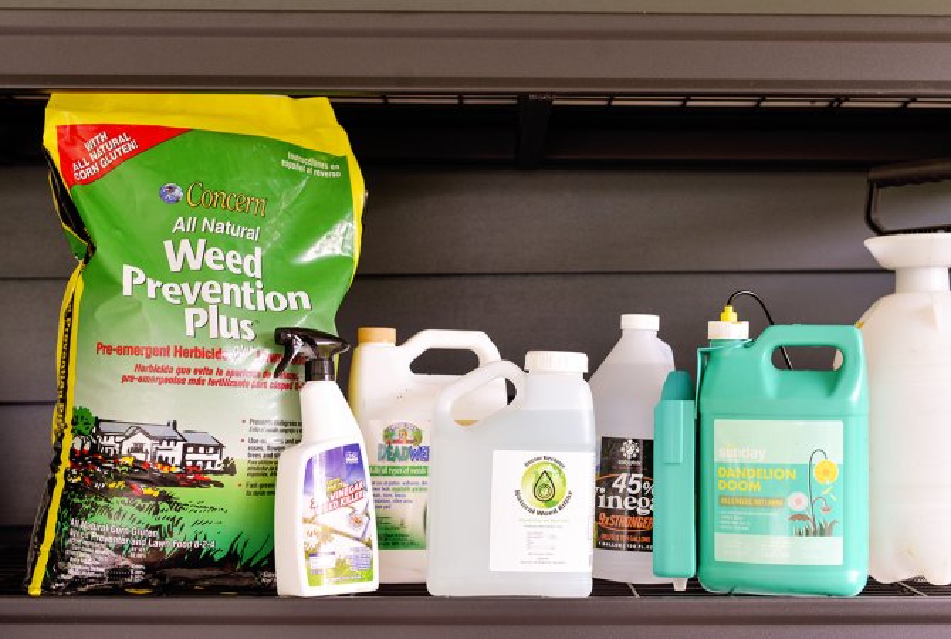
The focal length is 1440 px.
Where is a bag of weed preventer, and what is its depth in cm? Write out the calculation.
Pixel: (185, 330)
Opposite edges: (138, 590), (227, 95)
Size in the image = √((227 - 138)² + (590 - 95)²) = 503 px
Physical size ≈ 53.9 cm
Distance = focal length × physical size / size in the image = 1440 × 53.9 / 503 = 154.3 cm
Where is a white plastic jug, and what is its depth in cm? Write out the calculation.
Pixel: (626, 450)
Opposite edges: (620, 578), (635, 314)
Size in the image = √((635 - 620)² + (578 - 314)²) = 264 px
Physical size ≈ 28.8 cm
Distance = focal length × physical size / size in the image = 1440 × 28.8 / 264 = 157.1 cm
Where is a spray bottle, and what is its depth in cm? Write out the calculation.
Pixel: (765, 466)
Opposite edges: (757, 591), (774, 327)
Size in the image = √((774 - 757)² + (591 - 327)²) = 265 px
Physical size ≈ 27.1 cm
Distance = focal length × physical size / size in the image = 1440 × 27.1 / 265 = 147.3 cm
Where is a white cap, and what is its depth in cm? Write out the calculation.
Pixel: (555, 361)
Opposite edges: (525, 361), (586, 362)
Size in the image = √((586 - 525)² + (362 - 361)²) = 61 px
Physical size ≈ 6.4 cm
Distance = focal length × physical size / size in the image = 1440 × 6.4 / 61 = 151.1 cm
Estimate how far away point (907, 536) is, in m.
1.52
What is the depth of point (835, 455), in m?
1.47
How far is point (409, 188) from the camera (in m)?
1.88
